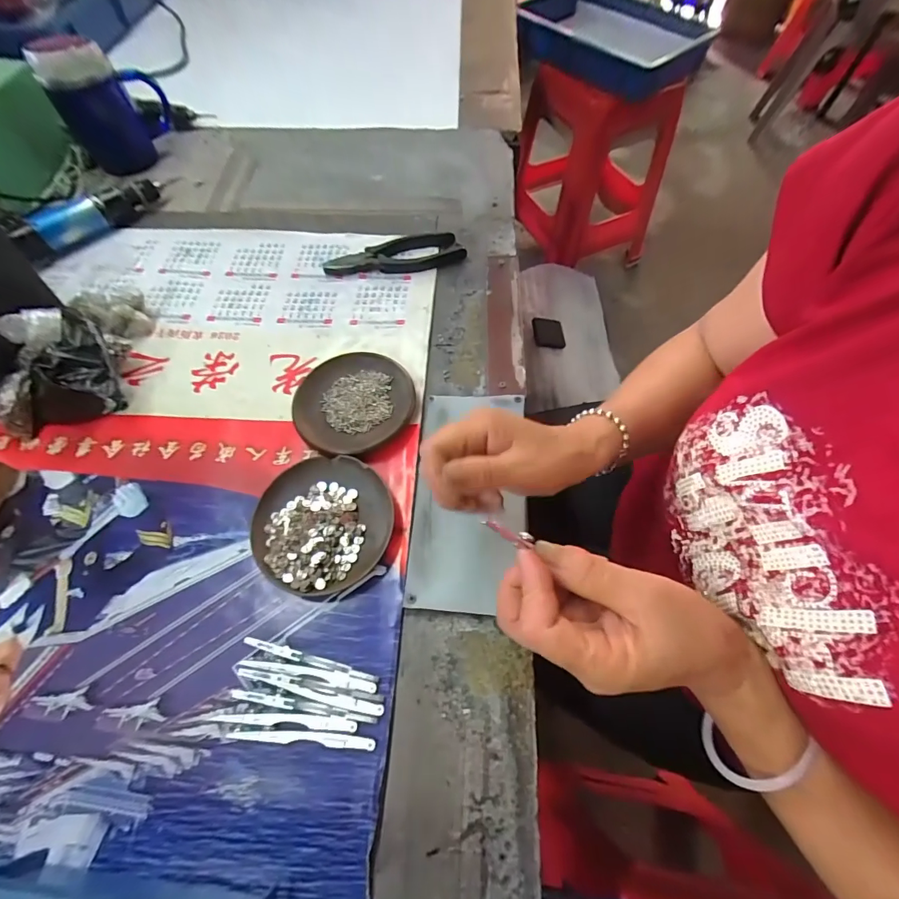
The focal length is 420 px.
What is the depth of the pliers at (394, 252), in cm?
50.0
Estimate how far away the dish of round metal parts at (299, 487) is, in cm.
35.6
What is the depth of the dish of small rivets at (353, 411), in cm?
41.0
